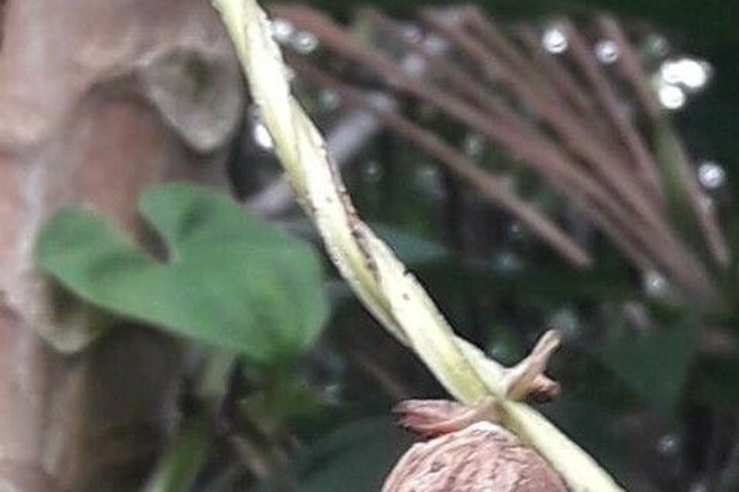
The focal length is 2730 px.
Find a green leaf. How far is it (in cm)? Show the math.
Location: (194, 273)
Endpoints: (39, 236), (325, 304)
Apparent size = sqrt((325 - 39)^2 + (304 - 236)^2) = 294 px
True size: about 5.4 cm
Distance = focal length * true size / apparent size = 2730 * 5.4 / 294 = 50.1 cm
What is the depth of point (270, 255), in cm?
51.5
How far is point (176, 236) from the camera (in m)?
0.506
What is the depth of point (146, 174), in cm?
51.6
